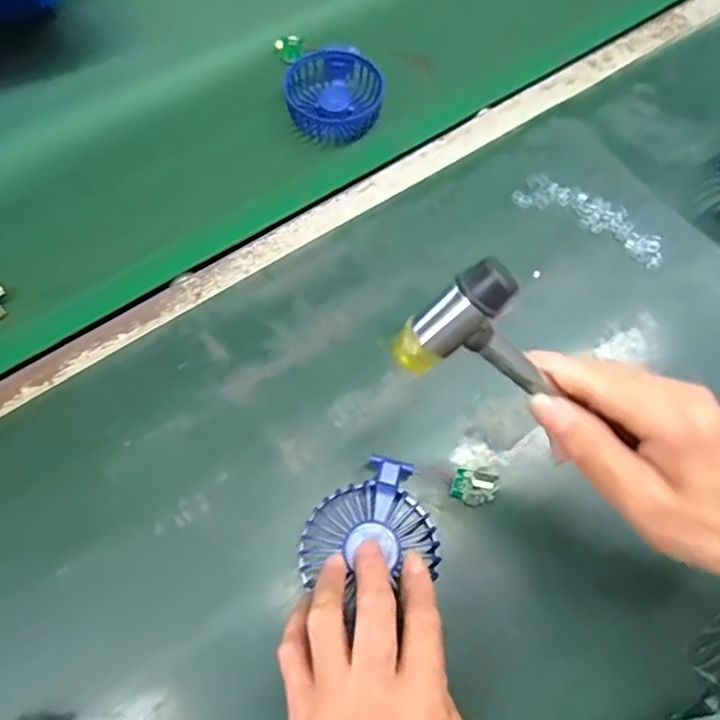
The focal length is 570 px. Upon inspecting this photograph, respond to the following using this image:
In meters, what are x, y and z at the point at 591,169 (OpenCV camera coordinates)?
(0.204, -0.168, 0.499)

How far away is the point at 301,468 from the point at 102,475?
0.132 m

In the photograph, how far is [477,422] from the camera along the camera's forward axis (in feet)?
1.319

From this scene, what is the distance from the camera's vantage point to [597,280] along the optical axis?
17.98 inches

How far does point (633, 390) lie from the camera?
0.805ft

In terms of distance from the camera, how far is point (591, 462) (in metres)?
0.261

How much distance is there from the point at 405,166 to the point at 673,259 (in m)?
0.235

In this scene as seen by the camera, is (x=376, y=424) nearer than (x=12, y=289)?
Yes

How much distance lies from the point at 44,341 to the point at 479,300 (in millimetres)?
955

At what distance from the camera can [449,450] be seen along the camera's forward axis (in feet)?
1.310

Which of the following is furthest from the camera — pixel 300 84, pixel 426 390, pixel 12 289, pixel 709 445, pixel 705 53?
pixel 12 289

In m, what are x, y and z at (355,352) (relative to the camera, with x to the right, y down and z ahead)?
(-0.003, -0.005, 0.412)

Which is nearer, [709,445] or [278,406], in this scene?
[709,445]

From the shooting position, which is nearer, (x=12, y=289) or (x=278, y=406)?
(x=278, y=406)

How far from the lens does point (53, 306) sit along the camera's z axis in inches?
38.74

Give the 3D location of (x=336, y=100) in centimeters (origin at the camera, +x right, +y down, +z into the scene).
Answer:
(-2.2, -24.2, 52.7)

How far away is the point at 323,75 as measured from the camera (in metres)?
0.533

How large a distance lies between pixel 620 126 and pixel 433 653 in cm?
48.1

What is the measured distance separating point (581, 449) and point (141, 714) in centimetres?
28.4

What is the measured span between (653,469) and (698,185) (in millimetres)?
372

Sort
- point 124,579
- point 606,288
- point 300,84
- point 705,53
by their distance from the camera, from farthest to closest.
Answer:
point 705,53 → point 300,84 → point 606,288 → point 124,579

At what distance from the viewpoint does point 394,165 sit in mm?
494

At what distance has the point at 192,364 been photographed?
0.406 meters
